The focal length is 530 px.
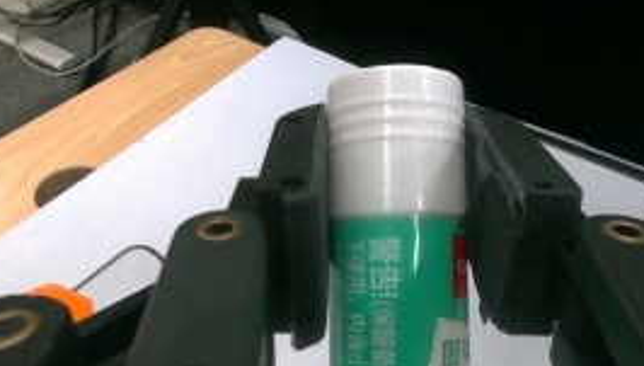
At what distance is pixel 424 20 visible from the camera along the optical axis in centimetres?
116.8

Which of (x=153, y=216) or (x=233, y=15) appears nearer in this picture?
(x=153, y=216)

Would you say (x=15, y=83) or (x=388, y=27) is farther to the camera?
(x=15, y=83)

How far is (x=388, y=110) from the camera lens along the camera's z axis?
97mm

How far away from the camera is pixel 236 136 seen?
41.5cm

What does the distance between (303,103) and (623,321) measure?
0.407m

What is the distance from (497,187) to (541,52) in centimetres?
108.7

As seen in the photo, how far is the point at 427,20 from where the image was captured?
116.6 cm

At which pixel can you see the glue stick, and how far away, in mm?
(395,311), 89 mm

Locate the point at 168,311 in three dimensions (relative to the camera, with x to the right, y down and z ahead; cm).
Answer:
(-1.8, 1.5, 6.2)

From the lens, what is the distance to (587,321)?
0.072 m

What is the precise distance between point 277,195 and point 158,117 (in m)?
0.400

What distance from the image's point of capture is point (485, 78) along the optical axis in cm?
115.4

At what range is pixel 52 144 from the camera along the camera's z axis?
42.0 cm

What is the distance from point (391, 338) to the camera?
8.8 centimetres

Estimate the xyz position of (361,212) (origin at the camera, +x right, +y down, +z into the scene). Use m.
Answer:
(0.007, 0.005, 0.094)

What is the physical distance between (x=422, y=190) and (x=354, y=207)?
0.49 inches

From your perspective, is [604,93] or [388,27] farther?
[388,27]
